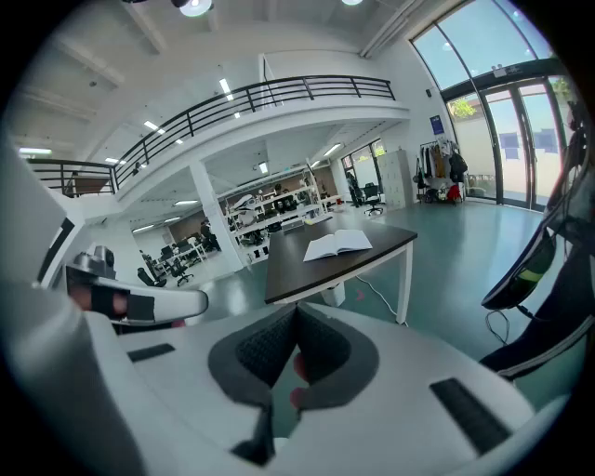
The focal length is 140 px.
In camera coordinates, the spot at pixel 197,171 has a depth of 2.2 m.
The camera sees the spot at pixel 262,153 at a depth of 3.7 m.
The extra depth of the spot at pixel 341,125 over the spot at pixel 275,261 is 2.1 m.
The spot at pixel 416,262 and the spot at pixel 280,113 are 3.3 m apart.
